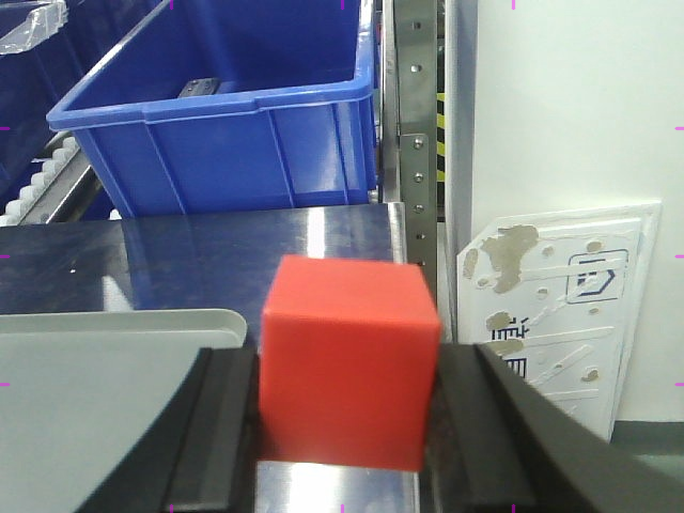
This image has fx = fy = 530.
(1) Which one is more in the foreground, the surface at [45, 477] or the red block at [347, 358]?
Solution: The red block at [347, 358]
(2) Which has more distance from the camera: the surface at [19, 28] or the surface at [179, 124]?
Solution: The surface at [19, 28]
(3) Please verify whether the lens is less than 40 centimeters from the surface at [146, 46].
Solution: No
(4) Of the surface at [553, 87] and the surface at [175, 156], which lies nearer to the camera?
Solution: The surface at [175, 156]
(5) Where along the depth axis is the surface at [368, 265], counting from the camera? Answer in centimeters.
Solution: Approximately 12.4 centimeters
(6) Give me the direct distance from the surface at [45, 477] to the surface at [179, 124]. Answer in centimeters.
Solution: Approximately 35.1 centimeters
